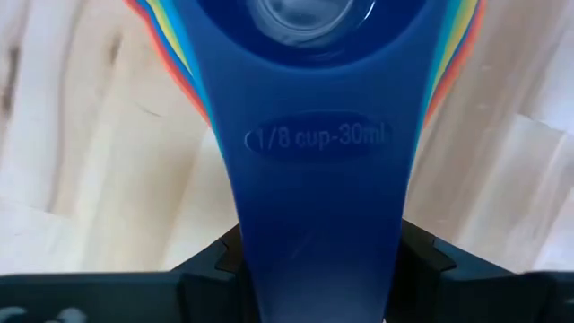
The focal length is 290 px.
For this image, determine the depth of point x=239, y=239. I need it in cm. 7.4 cm
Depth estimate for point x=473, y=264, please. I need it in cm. 6.0 cm
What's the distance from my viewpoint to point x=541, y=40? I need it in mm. 130 mm
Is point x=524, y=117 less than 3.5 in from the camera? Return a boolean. false
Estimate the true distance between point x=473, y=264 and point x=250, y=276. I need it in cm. 4.8 cm
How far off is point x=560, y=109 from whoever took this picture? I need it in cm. 13.4 cm
